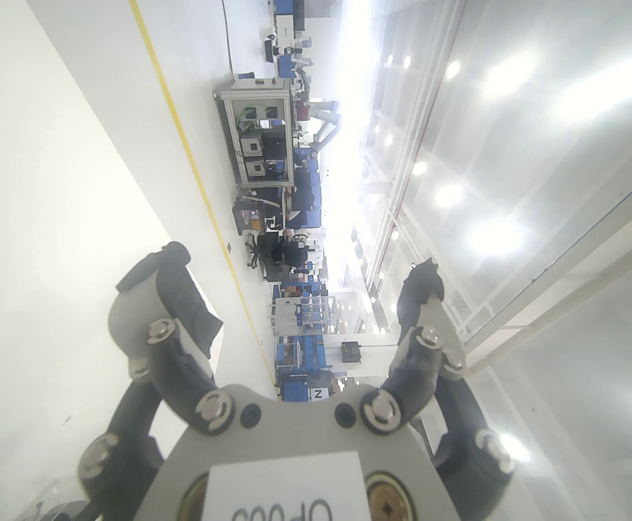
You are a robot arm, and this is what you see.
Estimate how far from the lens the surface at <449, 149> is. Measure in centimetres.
398.7 cm.
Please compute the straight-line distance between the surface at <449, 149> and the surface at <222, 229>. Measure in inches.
165.2 in.
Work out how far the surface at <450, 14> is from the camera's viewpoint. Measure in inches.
136.0 in.
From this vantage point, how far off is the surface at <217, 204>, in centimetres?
235.4 cm.
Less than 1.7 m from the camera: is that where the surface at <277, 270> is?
No.
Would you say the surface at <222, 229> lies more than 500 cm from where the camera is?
No.
